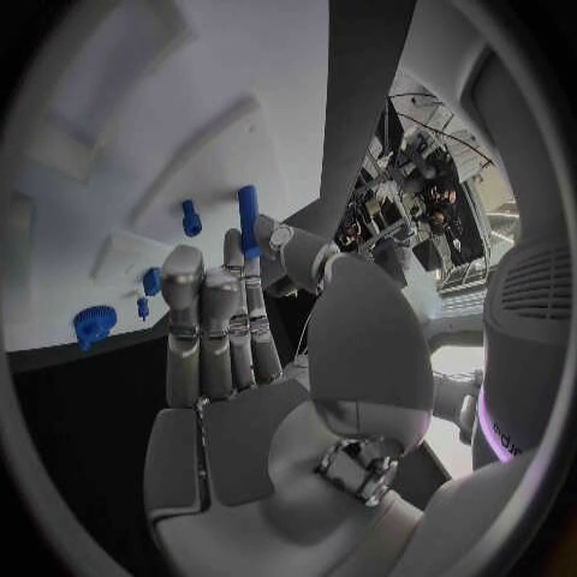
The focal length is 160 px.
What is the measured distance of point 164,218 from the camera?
0.097 meters

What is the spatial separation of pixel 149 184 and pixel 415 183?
8.119ft

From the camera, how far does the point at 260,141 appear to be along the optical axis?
9.4cm

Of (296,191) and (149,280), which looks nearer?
(149,280)

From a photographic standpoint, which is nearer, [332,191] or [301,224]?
[332,191]

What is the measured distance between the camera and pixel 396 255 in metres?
1.152

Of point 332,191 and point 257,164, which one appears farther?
point 332,191

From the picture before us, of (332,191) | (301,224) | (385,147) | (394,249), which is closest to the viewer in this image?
(332,191)

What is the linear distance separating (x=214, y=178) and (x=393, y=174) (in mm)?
2397

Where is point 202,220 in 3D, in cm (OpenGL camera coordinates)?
(-7.2, 4.8, -12.8)

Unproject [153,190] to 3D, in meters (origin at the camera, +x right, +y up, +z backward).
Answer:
(-0.084, 0.050, -0.077)

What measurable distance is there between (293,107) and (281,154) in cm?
3.6

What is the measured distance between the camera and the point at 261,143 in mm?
96

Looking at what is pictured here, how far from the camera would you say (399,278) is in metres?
1.158

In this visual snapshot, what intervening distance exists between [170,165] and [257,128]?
58 millimetres

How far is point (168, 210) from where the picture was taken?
95mm

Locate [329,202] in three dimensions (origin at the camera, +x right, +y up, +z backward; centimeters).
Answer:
(8.0, 11.9, -25.8)

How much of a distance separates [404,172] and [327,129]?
2630 mm

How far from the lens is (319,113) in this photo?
93 millimetres

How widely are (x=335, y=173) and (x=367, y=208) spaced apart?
119.9 centimetres

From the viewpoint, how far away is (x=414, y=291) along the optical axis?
8.836 feet

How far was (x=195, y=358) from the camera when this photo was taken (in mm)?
74

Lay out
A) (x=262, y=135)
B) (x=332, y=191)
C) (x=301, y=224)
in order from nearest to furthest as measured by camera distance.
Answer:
1. (x=262, y=135)
2. (x=332, y=191)
3. (x=301, y=224)
